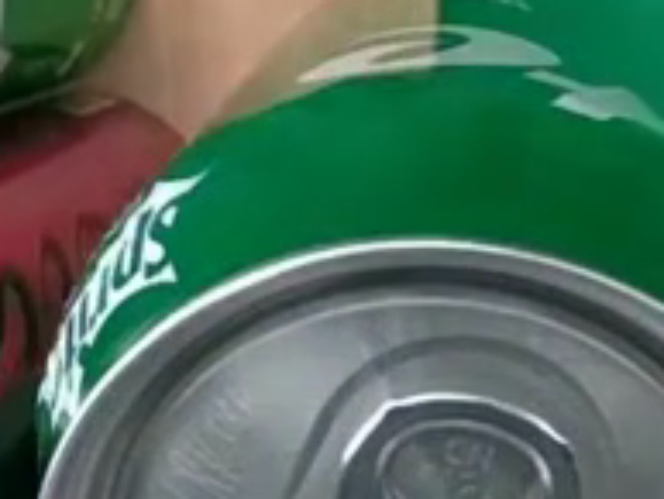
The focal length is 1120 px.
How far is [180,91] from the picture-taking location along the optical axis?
0.269 meters

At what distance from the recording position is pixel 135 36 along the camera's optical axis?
0.268 metres

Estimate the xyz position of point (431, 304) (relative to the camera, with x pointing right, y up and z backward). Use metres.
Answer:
(0.006, -0.003, -0.068)

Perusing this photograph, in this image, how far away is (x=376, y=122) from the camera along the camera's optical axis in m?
0.079

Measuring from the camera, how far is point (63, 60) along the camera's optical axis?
9.16 inches

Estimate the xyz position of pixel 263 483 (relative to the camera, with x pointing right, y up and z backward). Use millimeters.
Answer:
(-5, -15, -73)

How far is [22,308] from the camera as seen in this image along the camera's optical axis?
0.593 feet

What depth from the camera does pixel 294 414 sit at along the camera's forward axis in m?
0.071

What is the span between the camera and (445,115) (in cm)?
7.8

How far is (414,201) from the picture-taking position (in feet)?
0.231

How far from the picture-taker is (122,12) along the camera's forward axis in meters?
0.257

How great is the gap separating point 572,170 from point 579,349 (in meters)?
0.013

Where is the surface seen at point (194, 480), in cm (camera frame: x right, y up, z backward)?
(-0.9, -1.5, -7.4)
